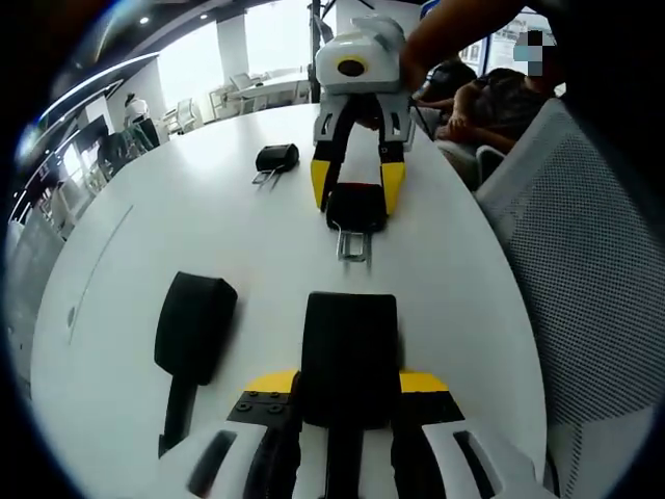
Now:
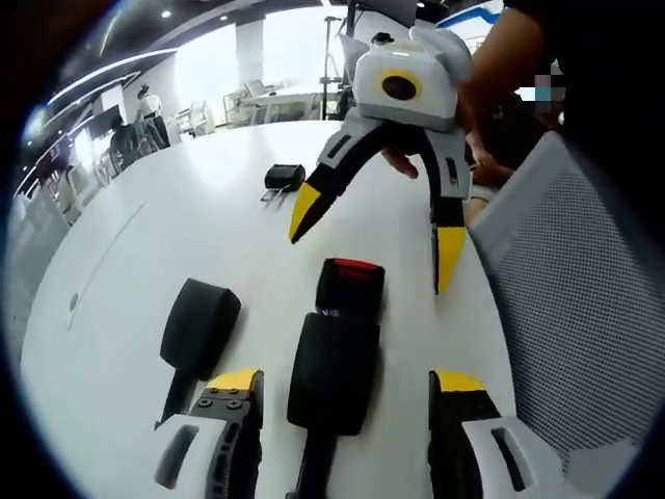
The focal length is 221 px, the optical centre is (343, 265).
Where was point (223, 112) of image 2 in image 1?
[211, 109]
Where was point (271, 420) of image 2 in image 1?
hidden
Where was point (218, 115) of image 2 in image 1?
[206, 112]
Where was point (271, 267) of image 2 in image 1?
[269, 250]
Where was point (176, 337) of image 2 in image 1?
[169, 339]
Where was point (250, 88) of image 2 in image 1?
[237, 82]
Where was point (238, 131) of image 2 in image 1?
[226, 122]
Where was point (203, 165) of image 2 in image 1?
[192, 158]
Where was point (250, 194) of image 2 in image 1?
[243, 180]
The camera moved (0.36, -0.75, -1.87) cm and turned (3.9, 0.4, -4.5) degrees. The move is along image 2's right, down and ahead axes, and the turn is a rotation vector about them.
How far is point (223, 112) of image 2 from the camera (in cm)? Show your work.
Match in image 1: (211, 109)
Lens distortion: too large to triangulate
Depth by eye ≈ 303.0 cm
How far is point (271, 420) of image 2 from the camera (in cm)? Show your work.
Match in image 1: hidden, so can't triangulate
Depth by eye ≈ 11.7 cm
